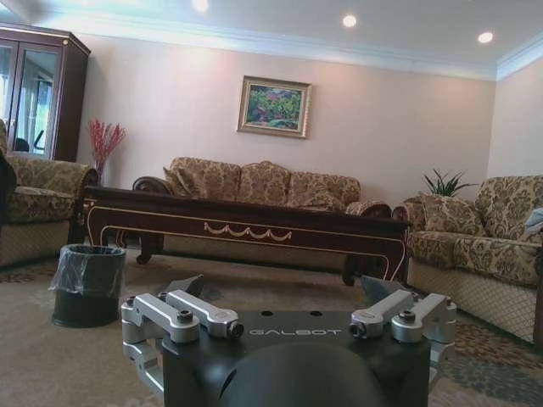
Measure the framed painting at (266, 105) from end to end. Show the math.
Actual span ≈ 76.7 cm
Edge pixels: (241, 103), (308, 111)
Apparent span = sqrt((308 - 241)^2 + (111 - 103)^2) = 67 px
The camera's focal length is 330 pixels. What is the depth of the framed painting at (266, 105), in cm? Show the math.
Depth = focal length * actual span / apparent span = 330 * 76.7 / 67 = 377.8 cm
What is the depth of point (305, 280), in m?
2.476
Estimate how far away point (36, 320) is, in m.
1.169
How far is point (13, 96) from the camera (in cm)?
331.7
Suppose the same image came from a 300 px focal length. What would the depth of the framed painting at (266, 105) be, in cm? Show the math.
Depth = focal length * actual span / apparent span = 300 * 76.7 / 67 = 343.4 cm
